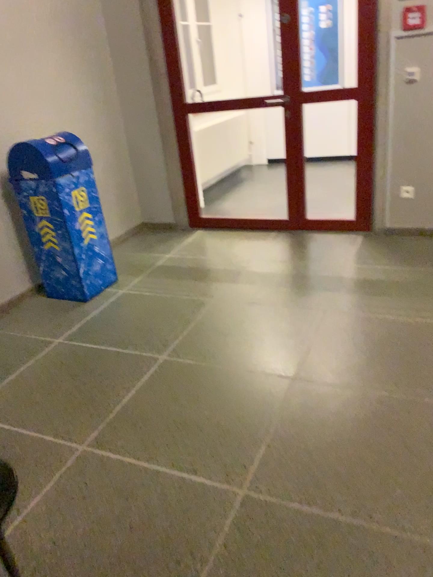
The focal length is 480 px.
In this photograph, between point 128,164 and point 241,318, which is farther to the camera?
point 128,164

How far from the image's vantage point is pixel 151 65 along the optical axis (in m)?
4.03

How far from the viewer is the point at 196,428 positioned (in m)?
2.03

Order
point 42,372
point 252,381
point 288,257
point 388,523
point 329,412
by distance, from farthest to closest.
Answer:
point 288,257 → point 42,372 → point 252,381 → point 329,412 → point 388,523

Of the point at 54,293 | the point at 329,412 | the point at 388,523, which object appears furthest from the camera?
the point at 54,293

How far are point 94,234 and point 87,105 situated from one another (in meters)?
1.25

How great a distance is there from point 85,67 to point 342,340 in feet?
9.75

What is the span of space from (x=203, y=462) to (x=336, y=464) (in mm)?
500

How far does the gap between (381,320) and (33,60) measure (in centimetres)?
291

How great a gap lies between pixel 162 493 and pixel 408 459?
0.91 m

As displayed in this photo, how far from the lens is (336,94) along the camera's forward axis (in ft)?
11.9

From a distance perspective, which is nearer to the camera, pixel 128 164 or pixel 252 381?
pixel 252 381

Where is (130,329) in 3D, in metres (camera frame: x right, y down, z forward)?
(-0.51, 0.28, 2.88)

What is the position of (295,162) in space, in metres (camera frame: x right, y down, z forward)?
(0.63, -0.95, 3.80)

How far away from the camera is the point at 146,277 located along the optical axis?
359 cm

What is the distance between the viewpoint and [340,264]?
3.44 meters

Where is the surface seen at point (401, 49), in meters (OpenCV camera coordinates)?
(1.25, -1.57, 3.22)

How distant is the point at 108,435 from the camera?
2.05m

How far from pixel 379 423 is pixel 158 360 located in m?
1.14

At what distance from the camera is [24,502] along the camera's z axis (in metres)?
1.75

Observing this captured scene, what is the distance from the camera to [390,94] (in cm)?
334

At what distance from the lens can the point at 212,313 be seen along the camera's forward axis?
2.95 meters

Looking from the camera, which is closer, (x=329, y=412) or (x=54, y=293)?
(x=329, y=412)
